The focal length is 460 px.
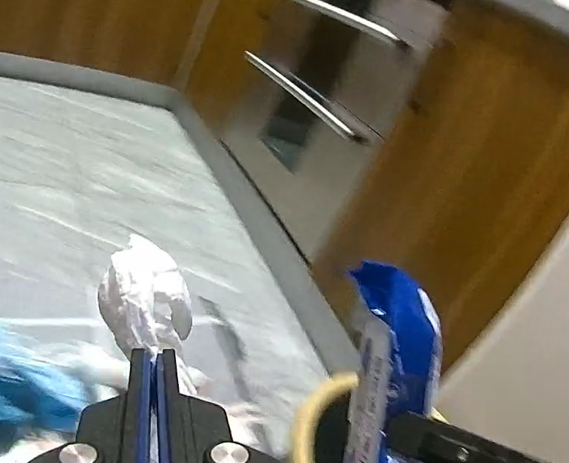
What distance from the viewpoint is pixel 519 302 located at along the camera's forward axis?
49.8 cm

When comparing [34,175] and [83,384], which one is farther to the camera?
[34,175]

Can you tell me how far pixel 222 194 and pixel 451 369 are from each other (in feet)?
2.858

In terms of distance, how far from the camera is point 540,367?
45.8 centimetres

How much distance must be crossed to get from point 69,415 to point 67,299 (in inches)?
6.47

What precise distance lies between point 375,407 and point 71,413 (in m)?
0.221

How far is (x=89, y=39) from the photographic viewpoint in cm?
144.2

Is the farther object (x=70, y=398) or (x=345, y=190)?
(x=345, y=190)

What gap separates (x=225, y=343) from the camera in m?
0.485

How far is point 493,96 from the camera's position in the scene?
66.2 centimetres

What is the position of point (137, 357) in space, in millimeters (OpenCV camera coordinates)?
(-36, 32, 110)

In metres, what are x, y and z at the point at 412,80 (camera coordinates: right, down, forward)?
(0.248, -0.271, 0.802)

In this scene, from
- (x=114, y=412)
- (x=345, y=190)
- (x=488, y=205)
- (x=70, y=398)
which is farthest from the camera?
(x=345, y=190)

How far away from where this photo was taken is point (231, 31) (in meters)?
1.406

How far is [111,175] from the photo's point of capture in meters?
1.148

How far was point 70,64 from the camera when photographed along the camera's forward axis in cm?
146.1

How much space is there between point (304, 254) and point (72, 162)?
64.1cm

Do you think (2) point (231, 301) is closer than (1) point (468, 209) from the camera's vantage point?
No

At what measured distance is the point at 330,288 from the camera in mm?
931

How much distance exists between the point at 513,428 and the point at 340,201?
1.877 ft

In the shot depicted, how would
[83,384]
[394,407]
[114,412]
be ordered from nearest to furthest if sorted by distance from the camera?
[114,412] → [394,407] → [83,384]

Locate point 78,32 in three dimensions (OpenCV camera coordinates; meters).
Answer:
(-0.682, -0.719, 1.407)

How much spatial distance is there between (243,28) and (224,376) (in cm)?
118.6
